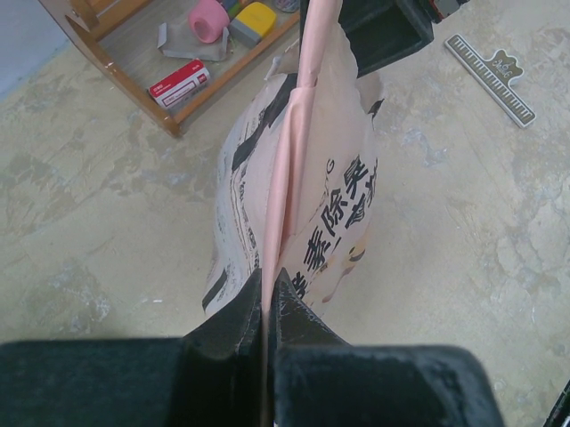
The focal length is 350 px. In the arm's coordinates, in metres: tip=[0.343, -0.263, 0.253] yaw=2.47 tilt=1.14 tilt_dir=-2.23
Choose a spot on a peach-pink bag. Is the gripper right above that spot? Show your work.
Peach-pink bag: pixel (297, 165)
Going straight down, the gripper lands at: (270, 274)
Gap right in the picture ≈ 0.011 m
Gap up in the picture ≈ 0.036 m
Picture right, in the arm's axes = (cos(yaw), sin(yaw)) = (cos(2.47), sin(2.47)) = (-0.783, 0.622)
Picture up, in the arm's axes = (-sin(yaw), cos(yaw)) = (-0.622, -0.783)
Move = gap right × picture right + gap up × picture up = 0.011 × (-0.783, 0.622) + 0.036 × (-0.622, -0.783) = (-0.031, -0.021) m
New position = tip + move = (0.343, -0.263) + (-0.031, -0.021) = (0.312, -0.284) m
Length of the move = √((-0.031)² + (-0.021)²) = 0.037 m
Lined up (within 0.02 m)? 0.037 ≥ 0.02, so no
